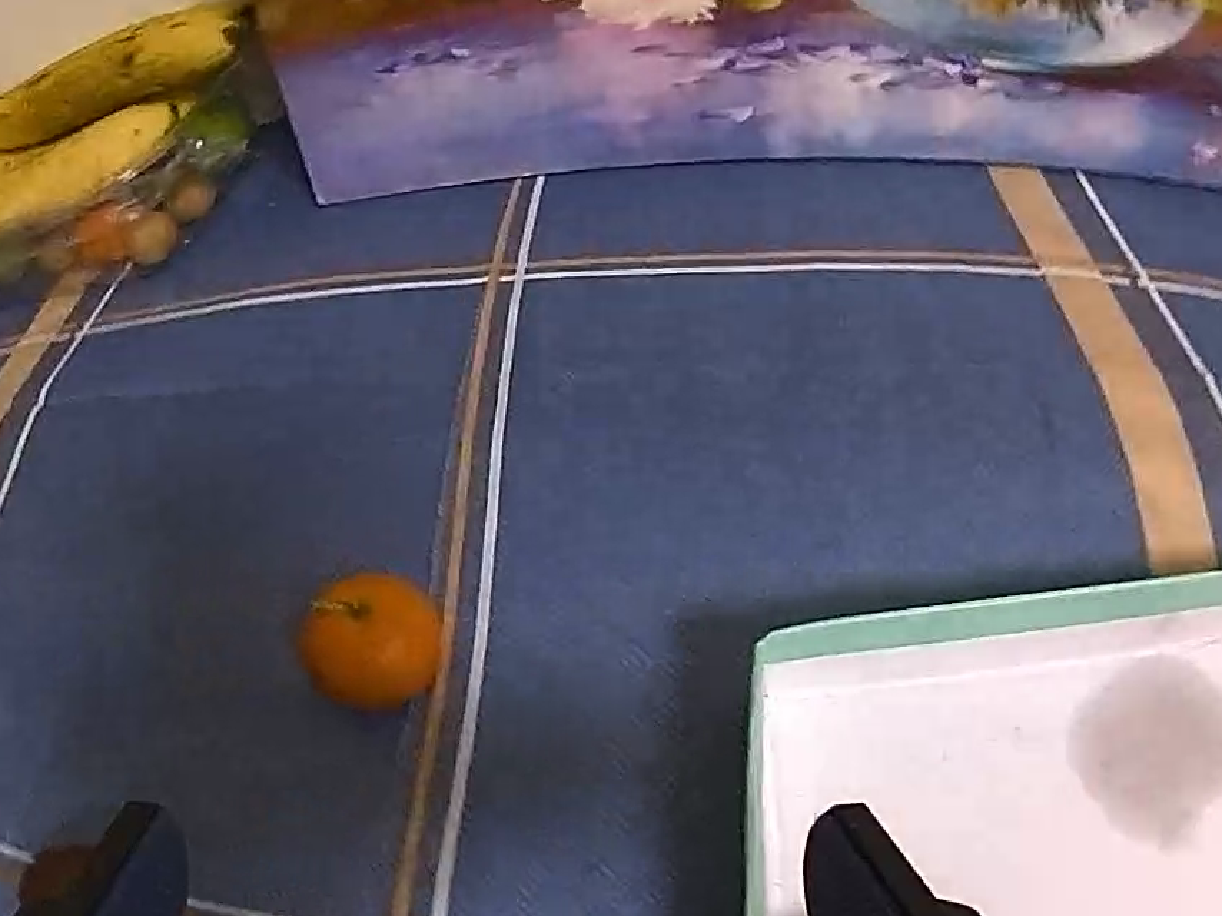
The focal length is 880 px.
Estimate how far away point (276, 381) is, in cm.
30.2
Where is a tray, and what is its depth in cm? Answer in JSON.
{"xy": [1085, 766], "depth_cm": 17.5}
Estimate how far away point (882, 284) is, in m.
0.264
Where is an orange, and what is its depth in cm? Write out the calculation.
Location: (369, 630)
Opposite edges: (298, 641), (440, 641)
Span in pixels = 440 - 298 = 142 px
Actual span ≈ 3.6 cm
Distance = focal length * actual span / span in pixels = 880 * 3.6 / 142 = 22.3 cm
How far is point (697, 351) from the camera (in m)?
0.265
